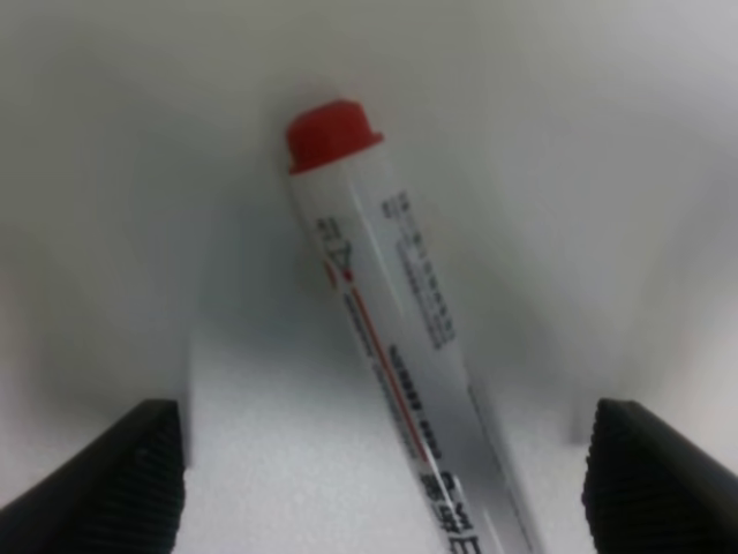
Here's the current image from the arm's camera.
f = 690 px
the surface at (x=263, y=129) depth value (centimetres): 11.2
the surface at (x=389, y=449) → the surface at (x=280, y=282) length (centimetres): 3.7
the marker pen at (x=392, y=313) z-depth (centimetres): 10.6
